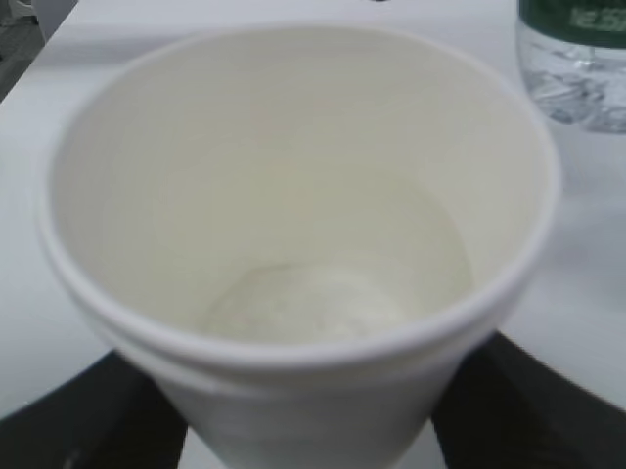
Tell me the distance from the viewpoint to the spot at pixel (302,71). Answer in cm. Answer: Approximately 10.1 centimetres
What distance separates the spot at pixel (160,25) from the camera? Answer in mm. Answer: Approximately 480 millimetres
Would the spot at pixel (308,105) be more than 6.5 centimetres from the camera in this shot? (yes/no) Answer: Yes
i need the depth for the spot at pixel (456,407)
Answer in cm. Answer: Approximately 9.5 centimetres
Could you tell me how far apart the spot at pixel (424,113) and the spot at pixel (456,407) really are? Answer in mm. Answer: Approximately 59 millimetres
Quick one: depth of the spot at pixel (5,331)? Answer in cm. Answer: Approximately 19.8 centimetres
